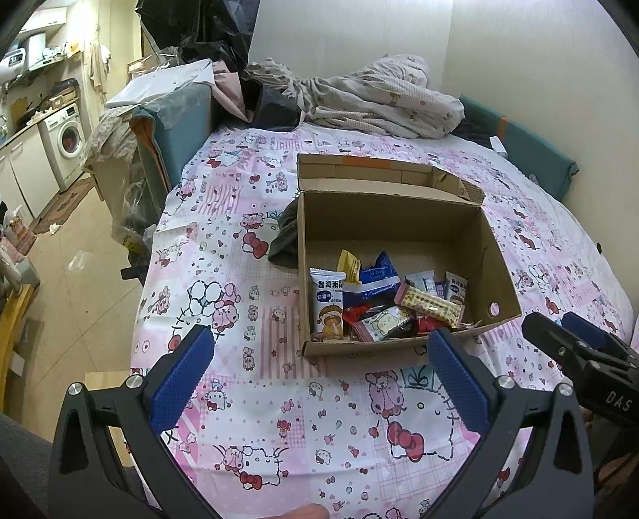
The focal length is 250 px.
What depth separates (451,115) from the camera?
876mm

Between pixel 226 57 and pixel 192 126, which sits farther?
pixel 226 57

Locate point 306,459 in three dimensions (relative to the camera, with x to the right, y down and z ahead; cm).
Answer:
(-1.3, 20.7, 19.8)

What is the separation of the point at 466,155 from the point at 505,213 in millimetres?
454

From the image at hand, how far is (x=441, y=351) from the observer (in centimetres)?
8.9

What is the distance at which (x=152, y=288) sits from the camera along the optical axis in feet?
1.14

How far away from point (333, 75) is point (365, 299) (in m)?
1.61

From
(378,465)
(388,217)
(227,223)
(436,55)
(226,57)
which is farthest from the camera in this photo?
(436,55)

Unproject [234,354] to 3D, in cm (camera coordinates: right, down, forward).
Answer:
(-10.2, 11.4, 27.4)

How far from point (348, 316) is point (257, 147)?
600 mm

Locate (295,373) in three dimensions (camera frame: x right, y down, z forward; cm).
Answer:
(-2.8, 13.4, 27.2)

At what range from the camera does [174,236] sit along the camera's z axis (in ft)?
1.36

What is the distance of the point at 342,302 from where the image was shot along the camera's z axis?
303mm

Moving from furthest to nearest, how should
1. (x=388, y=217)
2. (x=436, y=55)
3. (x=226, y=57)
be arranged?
(x=436, y=55)
(x=226, y=57)
(x=388, y=217)

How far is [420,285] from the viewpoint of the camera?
336 mm

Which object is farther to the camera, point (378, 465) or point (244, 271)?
point (244, 271)

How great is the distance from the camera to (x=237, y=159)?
1.995 ft

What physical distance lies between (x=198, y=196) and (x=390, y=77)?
94.8 cm

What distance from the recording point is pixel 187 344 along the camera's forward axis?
3.37 inches

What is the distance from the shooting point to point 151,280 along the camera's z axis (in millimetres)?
361

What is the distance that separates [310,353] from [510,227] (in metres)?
0.60

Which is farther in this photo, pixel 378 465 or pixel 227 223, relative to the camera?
pixel 227 223

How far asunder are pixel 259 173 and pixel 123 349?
811mm
